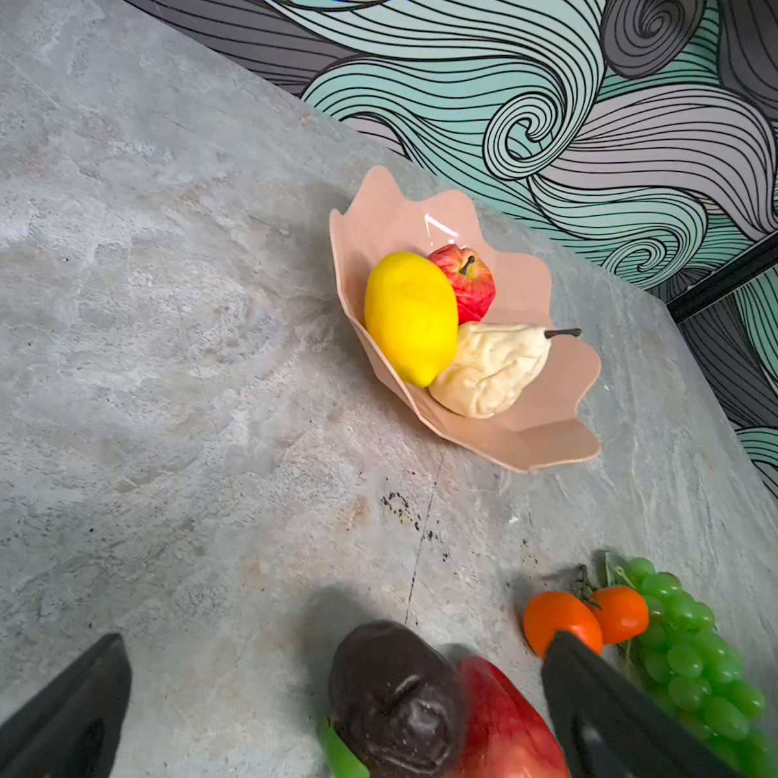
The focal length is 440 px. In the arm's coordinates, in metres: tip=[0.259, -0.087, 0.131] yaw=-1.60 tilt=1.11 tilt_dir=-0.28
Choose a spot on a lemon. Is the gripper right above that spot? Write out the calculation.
Lemon: at (408, 303)
Where the gripper would land: (198, 684)
Offset right in the image: about 0.080 m
Offset up in the image: about 0.182 m
Image right, in the arm's axes = (cos(yaw), sin(yaw)) = (cos(-1.60), sin(-1.60)) = (-0.029, -1.000)
Image up, in the arm's axes = (-sin(yaw), cos(yaw)) = (1.000, -0.029)
Move = offset right * image right + offset up * image up = 0.080 * (-0.029, -1.000) + 0.182 * (1.000, -0.029) = (0.180, -0.085) m
Goal = tip + move = (0.259, -0.087) + (0.180, -0.085) = (0.439, -0.172) m
Distance to move = sqrt(0.180^2 + (-0.085)^2) = 0.199 m
Lined up (within 0.02 m)? 0.199 >= 0.02, so no
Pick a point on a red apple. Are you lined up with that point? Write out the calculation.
Red apple: at (459, 263)
Where the gripper would land: (198, 684)
Offset right in the image: about 0.137 m
Offset up in the image: about 0.251 m
Image right, in the arm's axes = (cos(yaw), sin(yaw)) = (cos(-1.60), sin(-1.60)) = (-0.029, -1.000)
Image up, in the arm's axes = (-sin(yaw), cos(yaw)) = (1.000, -0.029)
Move = offset right * image right + offset up * image up = 0.137 * (-0.029, -1.000) + 0.251 * (1.000, -0.029) = (0.247, -0.144) m
Goal = tip + move = (0.259, -0.087) + (0.247, -0.144) = (0.506, -0.231) m
Distance to move = sqrt(0.247^2 + (-0.144)^2) = 0.286 m
Lined up (within 0.02 m)? 0.286 >= 0.02, so no
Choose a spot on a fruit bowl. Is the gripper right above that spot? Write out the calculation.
Fruit bowl: at (537, 436)
Where the gripper would land: (198, 684)
Offset right in the image: about 0.218 m
Offset up in the image: about 0.148 m
Image right, in the arm's axes = (cos(yaw), sin(yaw)) = (cos(-1.60), sin(-1.60)) = (-0.029, -1.000)
Image up, in the arm's axes = (-sin(yaw), cos(yaw)) = (1.000, -0.029)
Move = offset right * image right + offset up * image up = 0.218 * (-0.029, -1.000) + 0.148 * (1.000, -0.029) = (0.142, -0.222) m
Goal = tip + move = (0.259, -0.087) + (0.142, -0.222) = (0.401, -0.309) m
Distance to move = sqrt(0.142^2 + (-0.222)^2) = 0.264 m
Lined up (within 0.02 m)? 0.264 >= 0.02, so no
